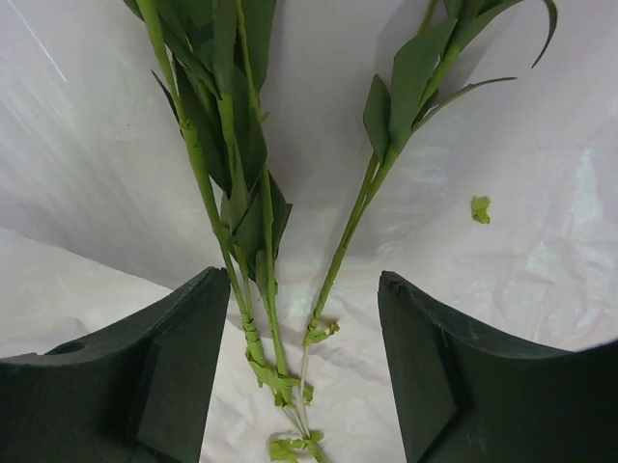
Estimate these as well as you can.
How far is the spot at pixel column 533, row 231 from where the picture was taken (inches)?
6.4
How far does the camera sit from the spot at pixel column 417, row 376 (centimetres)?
9.8
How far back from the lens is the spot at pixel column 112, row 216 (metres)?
0.143
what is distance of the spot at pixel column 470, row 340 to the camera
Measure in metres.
0.079
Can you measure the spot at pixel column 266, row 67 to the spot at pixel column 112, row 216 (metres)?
0.080
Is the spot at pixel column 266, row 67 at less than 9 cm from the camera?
no
